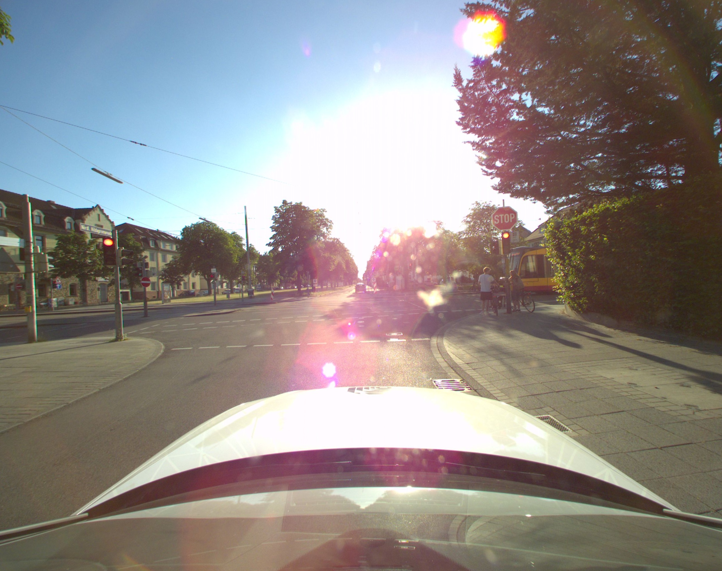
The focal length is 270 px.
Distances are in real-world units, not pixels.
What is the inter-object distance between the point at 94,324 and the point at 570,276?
2010 centimetres

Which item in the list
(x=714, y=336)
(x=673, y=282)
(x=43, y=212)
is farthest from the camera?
(x=43, y=212)

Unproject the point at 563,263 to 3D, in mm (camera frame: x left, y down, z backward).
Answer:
(-6039, -608, -8273)

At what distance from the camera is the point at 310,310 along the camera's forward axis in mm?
15206

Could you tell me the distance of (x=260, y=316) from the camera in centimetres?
1330

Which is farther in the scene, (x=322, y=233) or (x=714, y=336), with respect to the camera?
(x=322, y=233)

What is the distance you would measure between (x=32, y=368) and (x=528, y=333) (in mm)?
10435

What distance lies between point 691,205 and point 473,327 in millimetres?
4950

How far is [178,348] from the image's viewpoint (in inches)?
273

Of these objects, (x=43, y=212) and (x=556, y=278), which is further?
(x=43, y=212)

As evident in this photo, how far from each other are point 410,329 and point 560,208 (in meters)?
7.60

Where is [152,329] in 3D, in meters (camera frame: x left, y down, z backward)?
(8.79, 1.83, -11.11)

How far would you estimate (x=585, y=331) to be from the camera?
20.5 ft

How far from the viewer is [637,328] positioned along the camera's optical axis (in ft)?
19.8

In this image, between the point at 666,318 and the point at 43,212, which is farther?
the point at 43,212

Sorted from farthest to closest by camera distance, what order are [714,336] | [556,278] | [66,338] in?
[66,338]
[556,278]
[714,336]

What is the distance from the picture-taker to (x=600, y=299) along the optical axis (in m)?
6.88

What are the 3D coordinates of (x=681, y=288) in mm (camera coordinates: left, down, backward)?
(-5824, 79, -4986)

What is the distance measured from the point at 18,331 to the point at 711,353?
22477 mm

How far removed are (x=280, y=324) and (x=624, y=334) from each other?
1025 cm

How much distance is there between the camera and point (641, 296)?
226 inches

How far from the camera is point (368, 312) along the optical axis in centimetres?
1312

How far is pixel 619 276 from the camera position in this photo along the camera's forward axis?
6163mm
